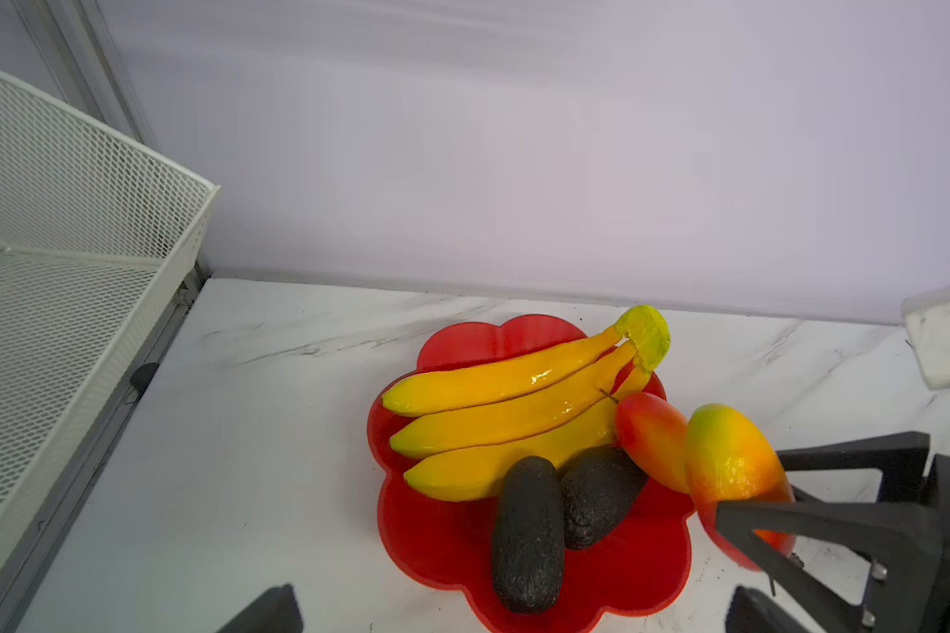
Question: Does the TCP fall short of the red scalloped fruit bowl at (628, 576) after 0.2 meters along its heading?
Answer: no

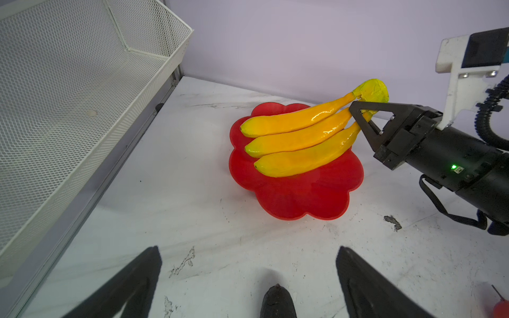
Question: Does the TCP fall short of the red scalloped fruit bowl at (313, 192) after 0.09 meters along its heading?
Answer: yes

